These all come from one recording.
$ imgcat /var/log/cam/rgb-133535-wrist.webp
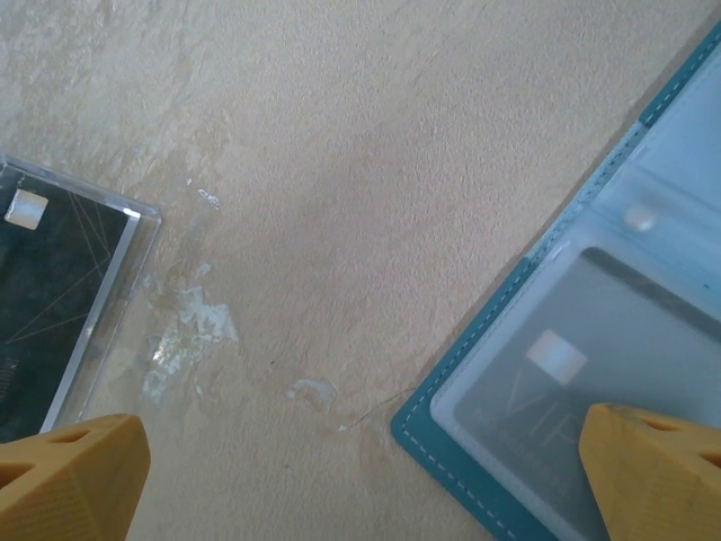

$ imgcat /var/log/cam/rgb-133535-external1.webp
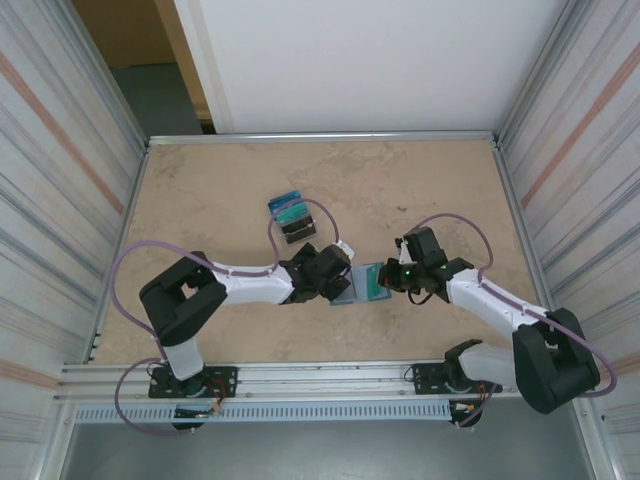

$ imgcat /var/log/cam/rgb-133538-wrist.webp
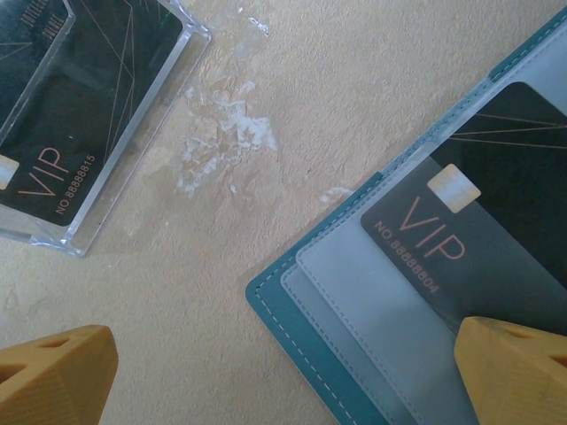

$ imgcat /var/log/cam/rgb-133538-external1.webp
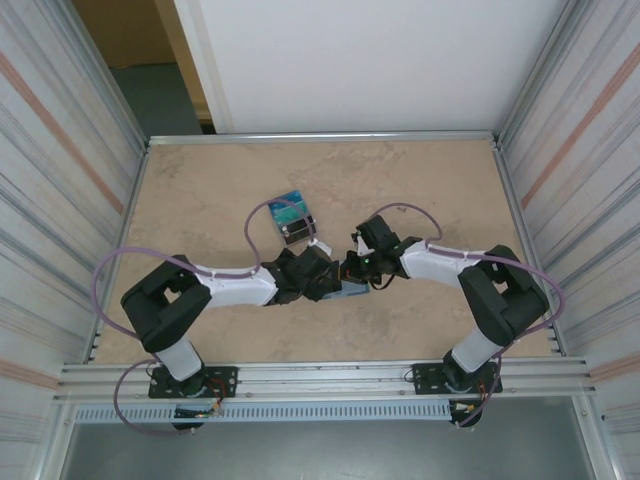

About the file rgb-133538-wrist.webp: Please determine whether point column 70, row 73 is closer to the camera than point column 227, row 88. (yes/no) Yes.
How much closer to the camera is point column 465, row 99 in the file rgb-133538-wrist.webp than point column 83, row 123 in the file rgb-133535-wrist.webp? 8.2 centimeters.
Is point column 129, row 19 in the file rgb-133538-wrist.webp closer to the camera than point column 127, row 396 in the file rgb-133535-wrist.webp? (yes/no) Yes.
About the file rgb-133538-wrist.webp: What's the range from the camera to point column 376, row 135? Approx. 11.5 centimeters.
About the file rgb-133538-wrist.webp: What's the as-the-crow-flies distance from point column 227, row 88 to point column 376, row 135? Approx. 6.0 centimeters.
